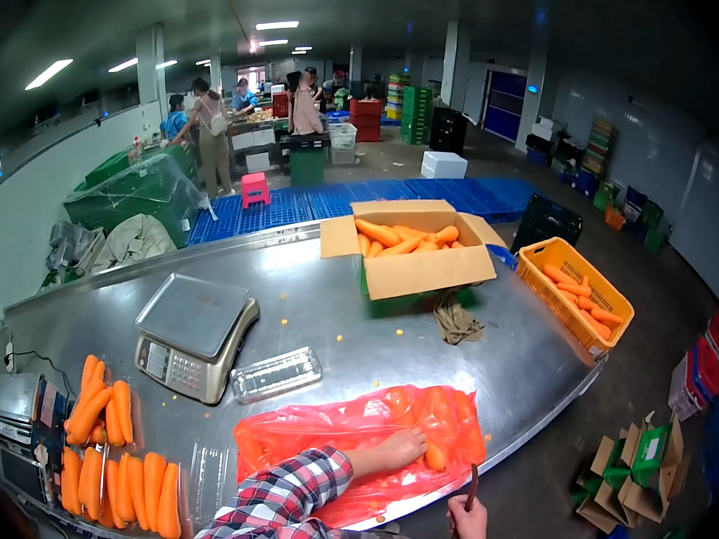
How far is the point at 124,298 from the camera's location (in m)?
0.820

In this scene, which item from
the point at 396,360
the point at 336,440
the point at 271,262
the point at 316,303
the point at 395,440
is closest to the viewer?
the point at 395,440

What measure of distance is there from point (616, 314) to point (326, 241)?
4.350 feet

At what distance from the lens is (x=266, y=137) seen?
3.566 m

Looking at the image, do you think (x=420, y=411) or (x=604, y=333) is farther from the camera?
(x=604, y=333)

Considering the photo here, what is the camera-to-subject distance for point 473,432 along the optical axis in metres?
0.512

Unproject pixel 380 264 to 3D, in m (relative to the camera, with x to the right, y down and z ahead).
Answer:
(0.061, -0.014, 0.821)

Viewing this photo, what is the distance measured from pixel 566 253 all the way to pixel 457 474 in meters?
1.204

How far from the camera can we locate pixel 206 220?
2.396 m

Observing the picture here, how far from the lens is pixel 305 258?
1093 mm

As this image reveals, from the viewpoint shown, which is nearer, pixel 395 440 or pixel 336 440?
pixel 395 440

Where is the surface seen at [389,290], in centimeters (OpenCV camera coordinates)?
(8.6, 5.9, 79.8)

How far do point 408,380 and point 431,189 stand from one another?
3015 millimetres

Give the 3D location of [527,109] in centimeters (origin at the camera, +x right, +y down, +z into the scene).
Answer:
(424.3, -405.7, 517.5)

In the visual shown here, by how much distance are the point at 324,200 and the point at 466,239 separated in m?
2.027

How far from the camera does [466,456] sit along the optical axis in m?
0.453

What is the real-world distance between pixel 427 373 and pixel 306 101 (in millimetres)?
3200

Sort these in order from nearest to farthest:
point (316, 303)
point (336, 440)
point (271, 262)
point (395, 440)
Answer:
point (395, 440) < point (336, 440) < point (316, 303) < point (271, 262)

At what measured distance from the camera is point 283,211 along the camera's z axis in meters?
2.603

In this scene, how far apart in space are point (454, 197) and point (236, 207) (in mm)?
2443

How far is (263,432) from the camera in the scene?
505 millimetres

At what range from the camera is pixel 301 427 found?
21.14 inches
